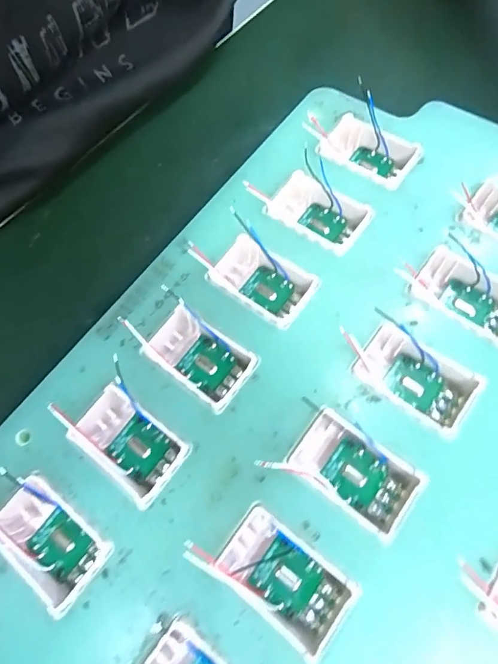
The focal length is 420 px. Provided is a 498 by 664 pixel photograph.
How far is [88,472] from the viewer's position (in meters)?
0.12

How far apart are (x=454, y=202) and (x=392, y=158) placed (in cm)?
3.2

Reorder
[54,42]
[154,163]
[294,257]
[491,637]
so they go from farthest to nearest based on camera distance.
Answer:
[154,163] → [54,42] → [294,257] → [491,637]

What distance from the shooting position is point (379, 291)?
5.20 inches

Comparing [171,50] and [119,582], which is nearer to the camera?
[119,582]

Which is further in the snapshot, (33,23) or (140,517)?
(33,23)

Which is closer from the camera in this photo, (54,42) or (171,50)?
(54,42)

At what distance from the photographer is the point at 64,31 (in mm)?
162

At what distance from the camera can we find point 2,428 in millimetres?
126

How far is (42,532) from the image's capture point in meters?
0.12

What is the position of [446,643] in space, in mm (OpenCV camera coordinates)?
(45, 72, 97)

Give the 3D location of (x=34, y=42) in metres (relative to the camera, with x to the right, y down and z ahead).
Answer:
(-0.080, -0.108, 0.157)

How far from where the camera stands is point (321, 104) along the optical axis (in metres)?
0.16

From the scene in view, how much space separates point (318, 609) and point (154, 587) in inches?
1.67

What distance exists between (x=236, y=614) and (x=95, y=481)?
0.166ft

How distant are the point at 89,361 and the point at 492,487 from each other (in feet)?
0.39

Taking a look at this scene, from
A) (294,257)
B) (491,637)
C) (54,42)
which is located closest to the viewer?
(491,637)

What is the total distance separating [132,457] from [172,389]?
2.4 cm

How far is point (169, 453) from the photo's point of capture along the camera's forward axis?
0.13 m

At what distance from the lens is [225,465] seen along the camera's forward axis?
0.12 meters

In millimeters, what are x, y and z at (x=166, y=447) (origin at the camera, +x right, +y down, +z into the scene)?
(-25, 35, 128)

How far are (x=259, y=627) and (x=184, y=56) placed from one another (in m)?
0.24

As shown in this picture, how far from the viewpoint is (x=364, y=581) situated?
0.10 metres
